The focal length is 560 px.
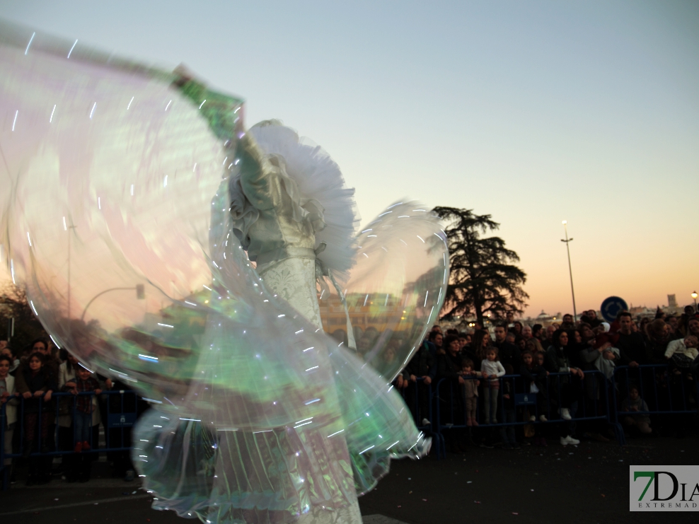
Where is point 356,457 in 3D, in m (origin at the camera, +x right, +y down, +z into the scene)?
(0.03, 0.87, 2.51)

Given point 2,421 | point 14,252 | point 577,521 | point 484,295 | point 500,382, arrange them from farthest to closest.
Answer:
point 484,295, point 500,382, point 2,421, point 577,521, point 14,252

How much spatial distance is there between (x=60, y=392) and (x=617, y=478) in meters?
5.99

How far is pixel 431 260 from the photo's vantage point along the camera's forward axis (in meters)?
3.50

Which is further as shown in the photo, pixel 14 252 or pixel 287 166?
pixel 287 166

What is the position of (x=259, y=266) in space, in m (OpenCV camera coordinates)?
(-0.43, 0.02, 2.71)

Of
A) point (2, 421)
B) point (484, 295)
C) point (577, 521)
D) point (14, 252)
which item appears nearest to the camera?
point (14, 252)

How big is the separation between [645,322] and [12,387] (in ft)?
30.4

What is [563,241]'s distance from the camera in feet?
128

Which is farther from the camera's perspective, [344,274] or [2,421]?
[2,421]

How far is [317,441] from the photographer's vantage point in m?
2.26

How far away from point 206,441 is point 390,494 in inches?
122

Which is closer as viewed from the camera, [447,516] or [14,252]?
[14,252]

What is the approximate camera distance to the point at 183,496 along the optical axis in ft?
7.63

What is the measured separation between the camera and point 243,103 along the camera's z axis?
2.25 m

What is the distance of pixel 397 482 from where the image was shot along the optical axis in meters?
5.63

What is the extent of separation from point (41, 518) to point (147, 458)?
10.2 ft

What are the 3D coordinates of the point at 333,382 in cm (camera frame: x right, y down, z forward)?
(-6, 48, 224)

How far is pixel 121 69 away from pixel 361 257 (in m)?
1.84

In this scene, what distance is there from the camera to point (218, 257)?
7.40 feet

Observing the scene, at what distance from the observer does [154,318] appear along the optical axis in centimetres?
208

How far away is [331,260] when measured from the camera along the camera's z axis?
10.5 ft

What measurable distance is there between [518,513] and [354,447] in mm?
2792
